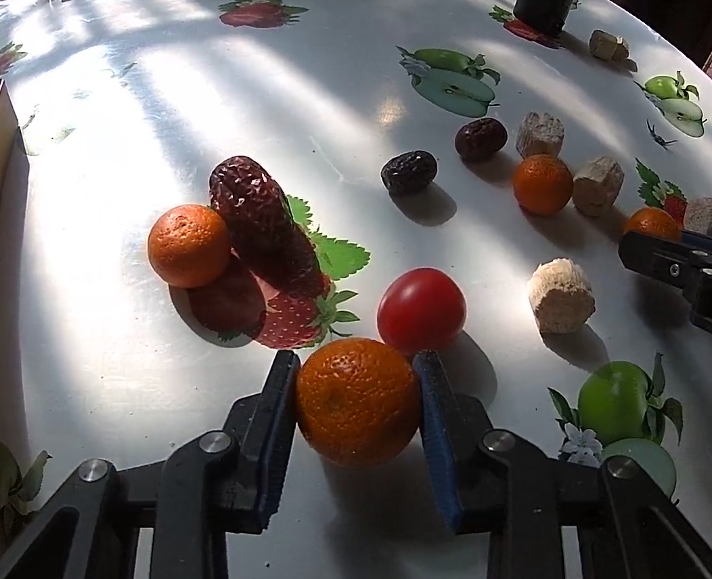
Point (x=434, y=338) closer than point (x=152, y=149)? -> yes
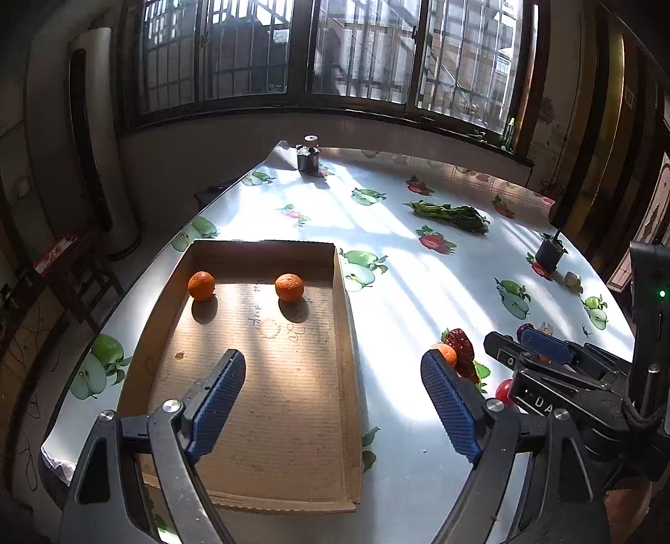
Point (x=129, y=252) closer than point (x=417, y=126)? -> no
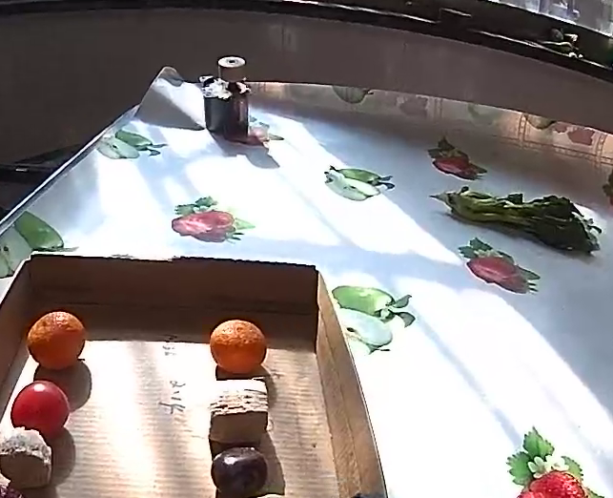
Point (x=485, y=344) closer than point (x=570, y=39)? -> yes
